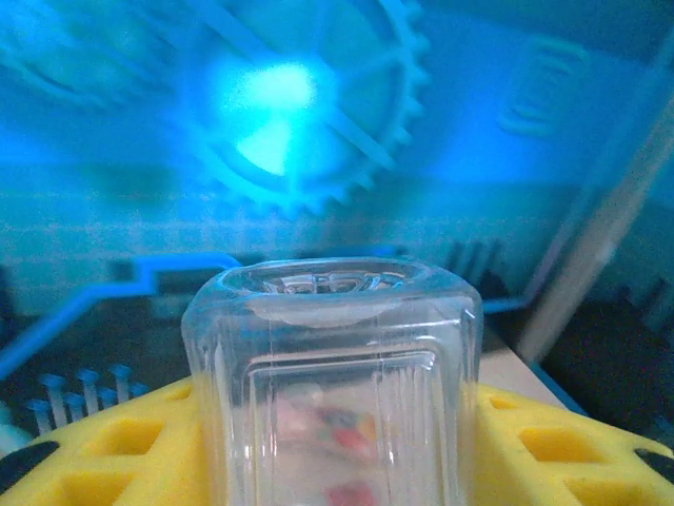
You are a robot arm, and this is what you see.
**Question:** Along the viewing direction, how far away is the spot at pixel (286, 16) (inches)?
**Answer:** Roughly 14.9in from the viewpoint.

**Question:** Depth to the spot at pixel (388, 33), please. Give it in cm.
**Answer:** About 42.3cm.

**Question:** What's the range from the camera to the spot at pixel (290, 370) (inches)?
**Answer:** The camera is 3.0in from the spot at pixel (290, 370).

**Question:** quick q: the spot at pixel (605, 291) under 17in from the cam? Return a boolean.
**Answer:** false

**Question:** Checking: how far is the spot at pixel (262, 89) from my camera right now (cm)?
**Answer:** Its depth is about 40.5cm.

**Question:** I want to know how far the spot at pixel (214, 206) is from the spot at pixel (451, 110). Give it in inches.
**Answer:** Roughly 12.1in.

